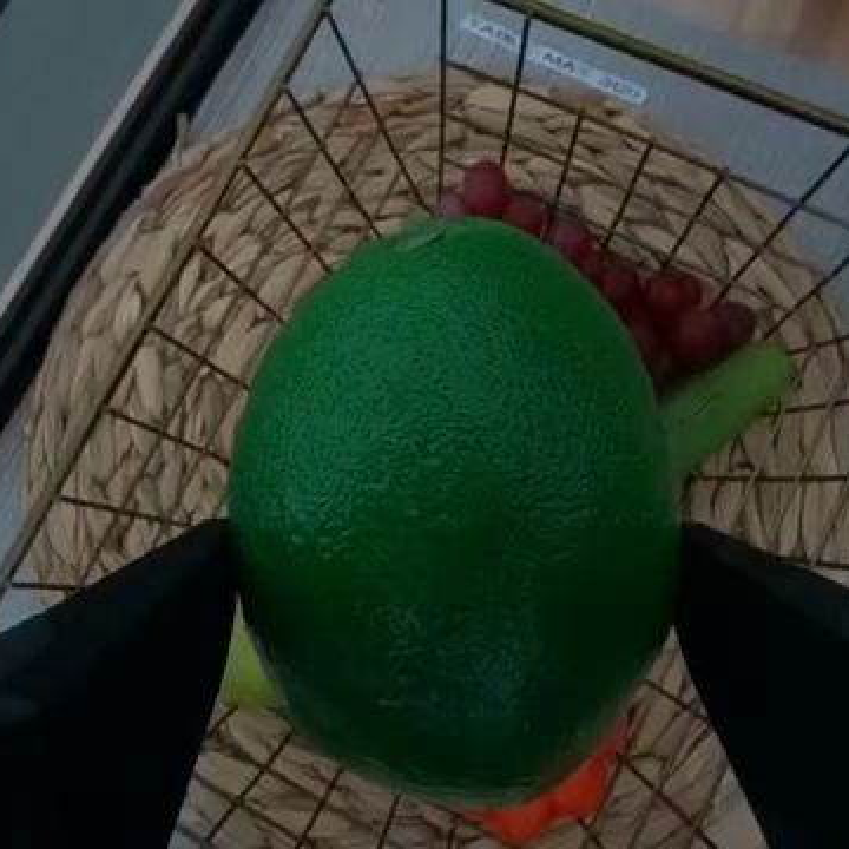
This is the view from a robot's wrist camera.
the green lime depth from viewpoint (cm): 8.6
object width the green lime (cm): 6.2
